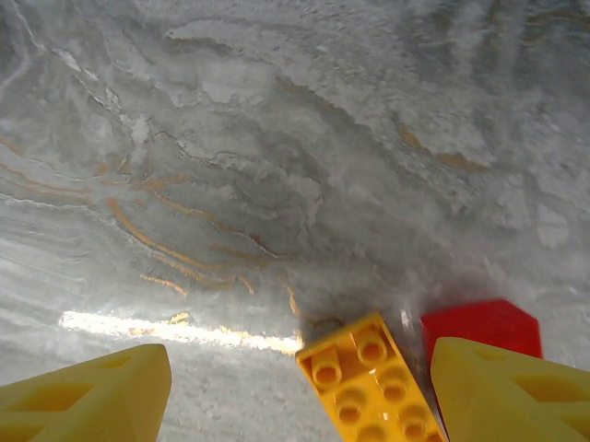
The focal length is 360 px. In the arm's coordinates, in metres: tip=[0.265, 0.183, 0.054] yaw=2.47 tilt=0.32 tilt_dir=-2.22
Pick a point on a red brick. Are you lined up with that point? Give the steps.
Red brick: pixel (484, 327)
Going straight down, the gripper lands at: (300, 303)
Gap right in the picture ~ 0.060 m
Gap up in the picture ~ -0.003 m
Picture right, in the arm's axes = (cos(yaw), sin(yaw)) = (cos(2.47), sin(2.47)) = (-0.783, 0.622)
Picture up, in the arm's axes = (-sin(yaw), cos(yaw)) = (-0.622, -0.783)
Move = gap right * picture right + gap up * picture up = 0.060 * (-0.783, 0.622) + (-0.003) * (-0.622, -0.783) = (-0.045, 0.040) m
Target = tip + move = (0.265, 0.183) + (-0.045, 0.040) = (0.220, 0.223) m
Distance to move = sqrt((-0.045)**2 + 0.040**2) = 0.060 m
Lined up (within 0.02 m)? 0.060 >= 0.02, so no
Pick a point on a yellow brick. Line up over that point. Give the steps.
Yellow brick: pixel (363, 378)
Going straight down, the gripper lands at: (300, 303)
Gap right in the picture ~ 0.021 m
Gap up in the picture ~ -0.019 m
Picture right, in the arm's axes = (cos(yaw), sin(yaw)) = (cos(2.47), sin(2.47)) = (-0.783, 0.622)
Picture up, in the arm's axes = (-sin(yaw), cos(yaw)) = (-0.622, -0.783)
Move = gap right * picture right + gap up * picture up = 0.021 * (-0.783, 0.622) + (-0.019) * (-0.622, -0.783) = (-0.005, 0.028) m
Target = tip + move = (0.265, 0.183) + (-0.005, 0.028) = (0.260, 0.211) m
Distance to move = sqrt((-0.005)**2 + 0.028**2) = 0.028 m
Lined up already (within 0.02 m)? 0.028 >= 0.02, so no
